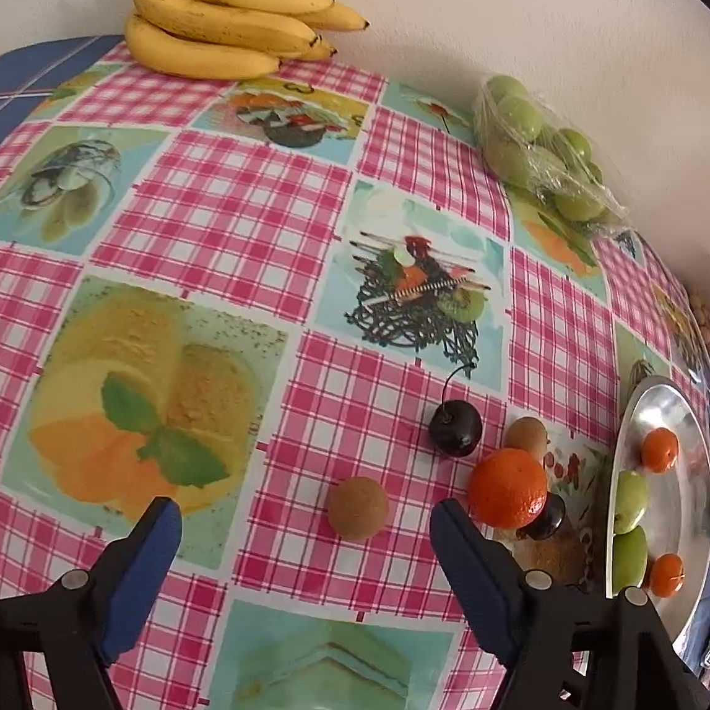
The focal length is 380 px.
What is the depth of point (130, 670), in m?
0.127
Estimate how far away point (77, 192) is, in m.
0.183
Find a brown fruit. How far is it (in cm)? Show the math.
Pixel: (358, 503)
Endpoints: (331, 526), (383, 491)
Size in pixels = √((383 - 331)² + (526 - 491)²) = 63 px
Physical size ≈ 2.6 cm
Depth = focal length · physical size / size in pixels = 380 · 2.6 / 63 = 15.7 cm
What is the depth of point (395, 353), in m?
0.192
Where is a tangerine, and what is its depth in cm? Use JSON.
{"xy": [506, 489], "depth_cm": 15.3}
